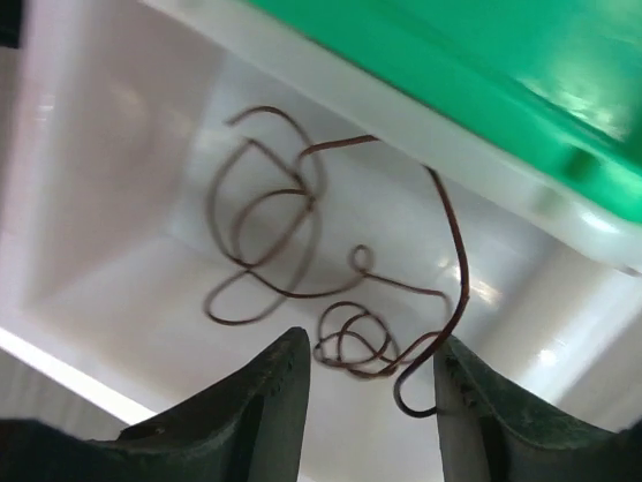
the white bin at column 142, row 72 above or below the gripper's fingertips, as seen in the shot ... Above.
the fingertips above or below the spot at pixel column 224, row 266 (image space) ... Below.
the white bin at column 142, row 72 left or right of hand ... Left.
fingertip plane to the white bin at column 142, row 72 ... 6 cm.
